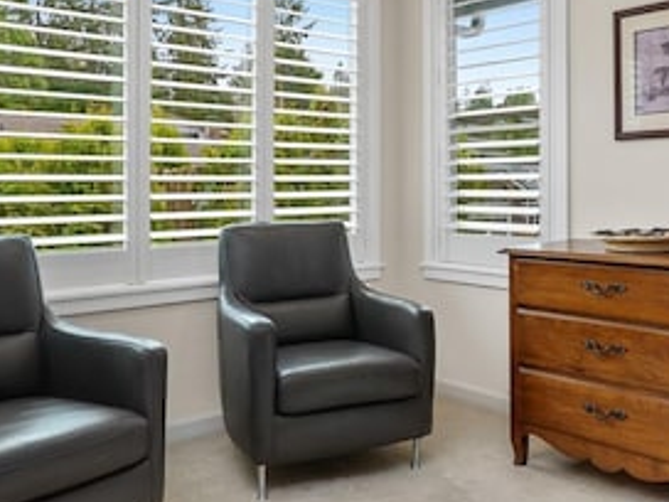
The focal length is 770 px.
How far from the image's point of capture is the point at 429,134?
13.8ft

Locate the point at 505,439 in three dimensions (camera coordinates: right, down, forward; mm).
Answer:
(782, 840, 3516)

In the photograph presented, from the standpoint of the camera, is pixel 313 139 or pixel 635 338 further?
pixel 313 139

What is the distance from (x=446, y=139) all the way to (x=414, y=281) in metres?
0.84

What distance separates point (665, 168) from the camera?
316 centimetres

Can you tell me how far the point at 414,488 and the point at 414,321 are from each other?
0.64 m

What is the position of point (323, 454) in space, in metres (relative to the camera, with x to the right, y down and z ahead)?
(-0.03, 0.75, 2.99)

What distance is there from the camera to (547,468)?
3.14m

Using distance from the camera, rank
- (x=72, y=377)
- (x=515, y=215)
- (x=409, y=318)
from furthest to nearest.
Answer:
(x=515, y=215)
(x=409, y=318)
(x=72, y=377)

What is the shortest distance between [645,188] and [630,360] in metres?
0.89

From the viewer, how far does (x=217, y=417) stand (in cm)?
375

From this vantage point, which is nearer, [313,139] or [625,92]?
[625,92]

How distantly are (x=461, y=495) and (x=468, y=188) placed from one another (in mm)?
1697

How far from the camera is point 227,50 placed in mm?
3660

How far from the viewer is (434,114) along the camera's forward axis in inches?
165

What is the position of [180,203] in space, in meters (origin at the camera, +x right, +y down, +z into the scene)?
(-0.70, -0.23, 3.58)

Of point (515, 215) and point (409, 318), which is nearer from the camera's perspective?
point (409, 318)

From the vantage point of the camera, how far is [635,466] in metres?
2.75

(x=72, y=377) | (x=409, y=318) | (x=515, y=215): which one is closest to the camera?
(x=72, y=377)

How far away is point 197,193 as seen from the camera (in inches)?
143

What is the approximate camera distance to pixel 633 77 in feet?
10.6

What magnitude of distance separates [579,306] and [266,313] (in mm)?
1312

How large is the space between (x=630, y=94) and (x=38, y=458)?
2.65 m
